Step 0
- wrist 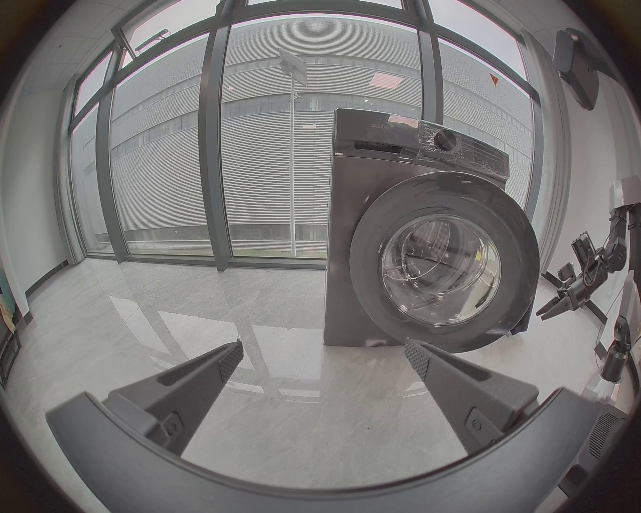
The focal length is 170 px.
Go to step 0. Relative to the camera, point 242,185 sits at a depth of 112.3 cm.
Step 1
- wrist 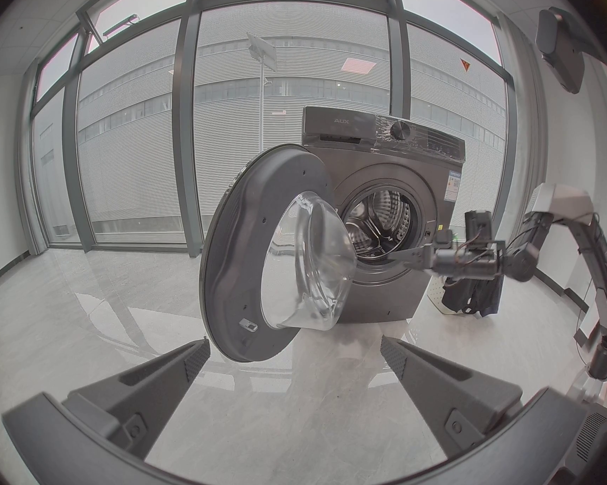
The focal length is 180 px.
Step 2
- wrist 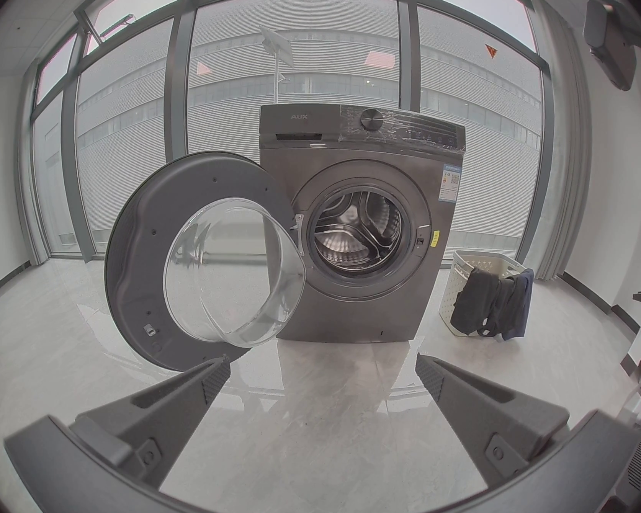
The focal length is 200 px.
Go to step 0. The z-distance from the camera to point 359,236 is 44.3 cm.
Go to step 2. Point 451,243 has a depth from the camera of 145.1 cm.
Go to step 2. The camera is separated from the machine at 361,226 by 79.4 cm.
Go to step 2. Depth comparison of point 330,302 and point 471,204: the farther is point 471,204.
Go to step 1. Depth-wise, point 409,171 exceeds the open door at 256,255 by 30.1 cm.
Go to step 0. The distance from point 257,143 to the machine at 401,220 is 107.4 cm.
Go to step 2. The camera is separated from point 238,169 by 33.0 cm.
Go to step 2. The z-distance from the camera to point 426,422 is 46.2 cm.
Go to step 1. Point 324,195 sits 42.3 cm from the camera.
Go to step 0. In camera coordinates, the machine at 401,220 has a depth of 44.2 cm.
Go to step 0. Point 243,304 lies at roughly 93.3 cm from the camera.
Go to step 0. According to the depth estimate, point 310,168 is 107.2 cm from the camera.
